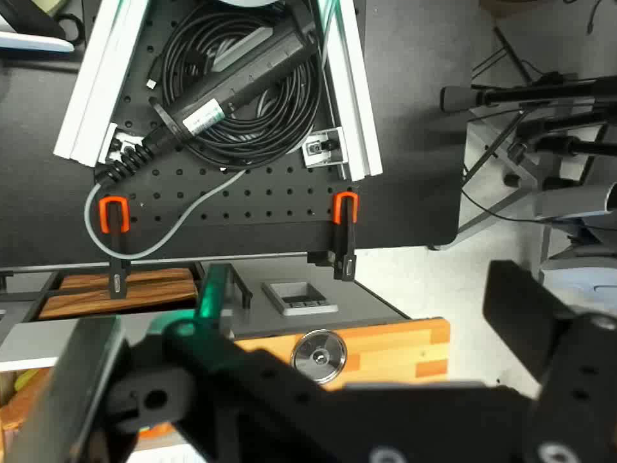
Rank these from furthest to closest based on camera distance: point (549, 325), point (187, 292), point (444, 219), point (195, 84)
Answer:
1. point (187, 292)
2. point (444, 219)
3. point (195, 84)
4. point (549, 325)

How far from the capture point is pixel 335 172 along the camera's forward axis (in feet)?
1.893

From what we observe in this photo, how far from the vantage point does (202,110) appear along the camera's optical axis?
465mm

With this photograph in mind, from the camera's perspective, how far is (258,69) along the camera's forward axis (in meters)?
0.474

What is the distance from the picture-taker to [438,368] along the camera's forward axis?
0.838 meters

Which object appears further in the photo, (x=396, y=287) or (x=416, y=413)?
(x=396, y=287)

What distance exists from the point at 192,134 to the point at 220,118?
0.105 ft

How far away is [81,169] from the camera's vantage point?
501mm

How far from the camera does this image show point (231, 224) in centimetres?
55.4

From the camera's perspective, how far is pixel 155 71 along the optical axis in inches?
19.45

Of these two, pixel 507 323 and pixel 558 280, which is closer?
pixel 507 323

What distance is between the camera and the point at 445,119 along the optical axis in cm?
62.4

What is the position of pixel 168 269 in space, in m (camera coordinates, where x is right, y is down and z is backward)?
(-0.357, 0.097, -1.181)

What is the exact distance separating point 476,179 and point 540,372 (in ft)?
5.106

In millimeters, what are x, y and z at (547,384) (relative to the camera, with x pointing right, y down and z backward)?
(45, 29, -91)

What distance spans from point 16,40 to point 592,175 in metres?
1.157

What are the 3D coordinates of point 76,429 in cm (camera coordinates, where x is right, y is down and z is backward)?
(-3.9, 3.3, -7.6)

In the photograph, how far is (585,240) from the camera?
1.111m

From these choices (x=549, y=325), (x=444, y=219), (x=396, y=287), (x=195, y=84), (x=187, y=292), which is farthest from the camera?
(x=396, y=287)

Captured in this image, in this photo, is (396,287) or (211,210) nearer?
(211,210)

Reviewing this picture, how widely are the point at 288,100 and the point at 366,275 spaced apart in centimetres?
96.7

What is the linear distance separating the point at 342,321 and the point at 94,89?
0.548 m
